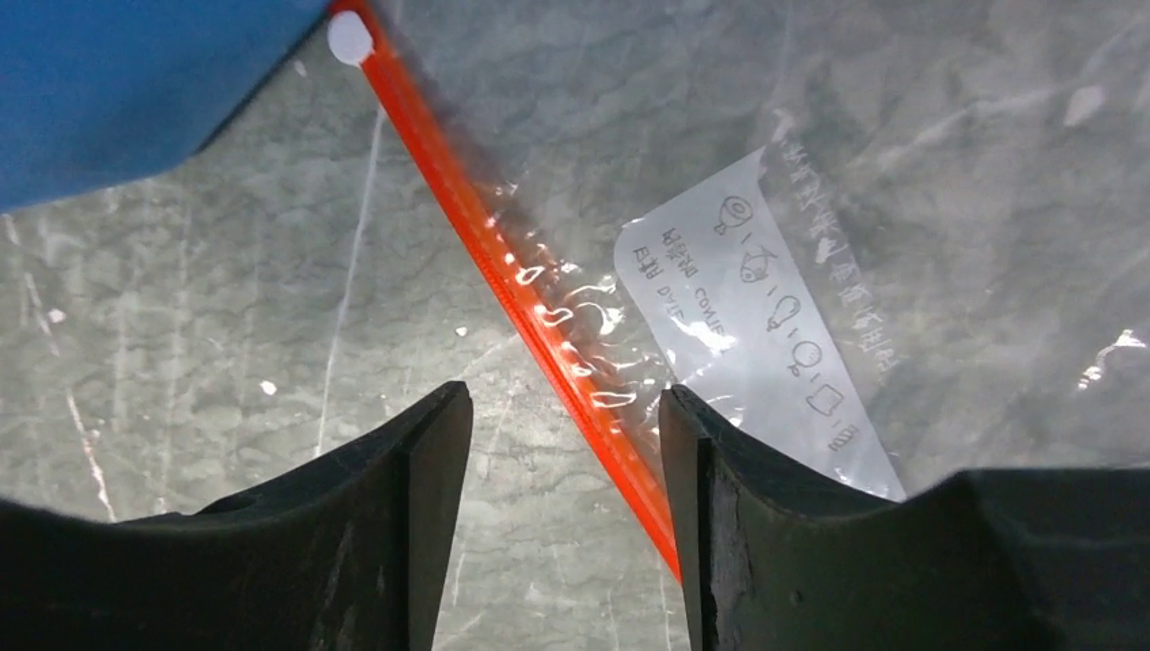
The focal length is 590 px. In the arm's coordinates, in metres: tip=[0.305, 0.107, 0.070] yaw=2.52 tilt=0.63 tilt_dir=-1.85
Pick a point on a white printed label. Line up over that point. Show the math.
White printed label: at (704, 263)
Going straight down, the gripper lands at: (612, 327)
Offset right in the image ≈ 0.031 m
Offset up in the image ≈ 0.024 m
Image right, in the arm's axes = (cos(yaw), sin(yaw)) = (cos(2.52), sin(2.52)) = (-0.813, 0.582)
Image up, in the arm's axes = (-sin(yaw), cos(yaw)) = (-0.582, -0.813)
Move = offset right × image right + offset up × image up = 0.031 × (-0.813, 0.582) + 0.024 × (-0.582, -0.813) = (-0.039, -0.001) m
Target = tip + move = (0.305, 0.107) + (-0.039, -0.001) = (0.266, 0.106) m
Length of the move = √((-0.039)² + (-0.001)²) = 0.039 m
Lined up before moving (within 0.02 m)? 0.039 ≥ 0.02, so no
